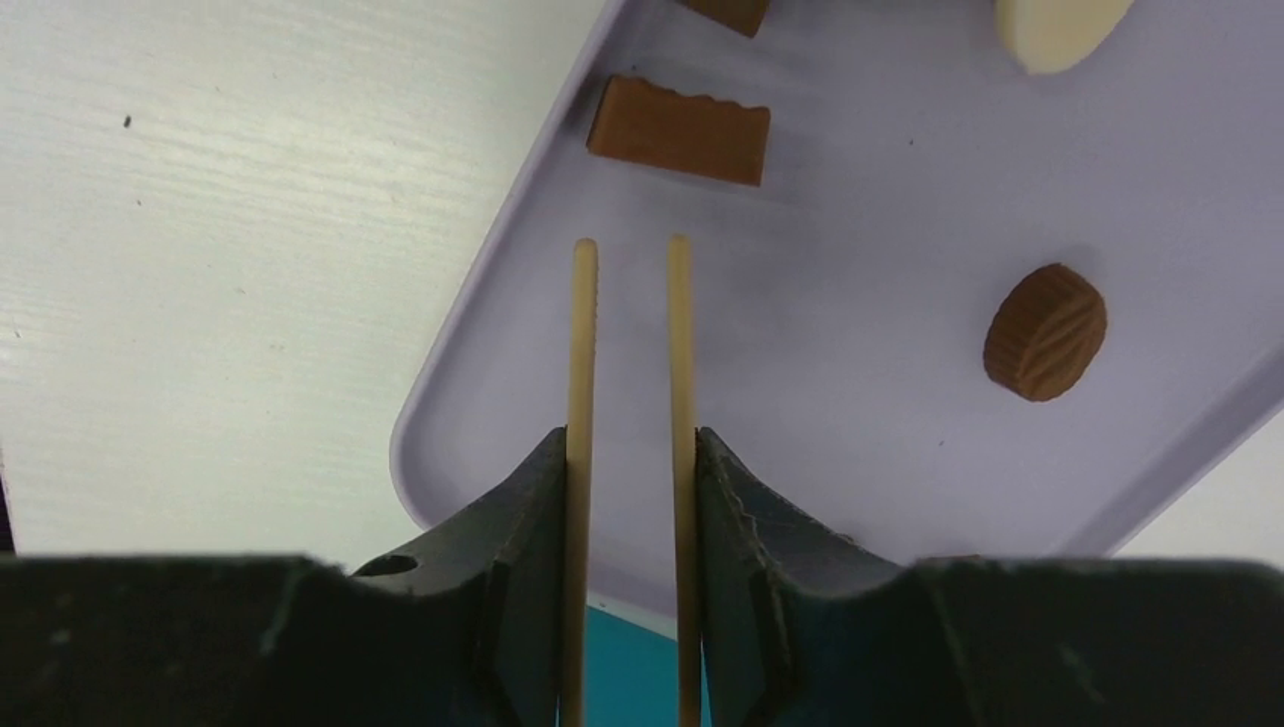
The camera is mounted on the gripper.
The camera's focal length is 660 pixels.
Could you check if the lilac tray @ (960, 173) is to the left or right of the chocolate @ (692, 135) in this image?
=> Right
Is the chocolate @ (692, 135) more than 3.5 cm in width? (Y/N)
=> N
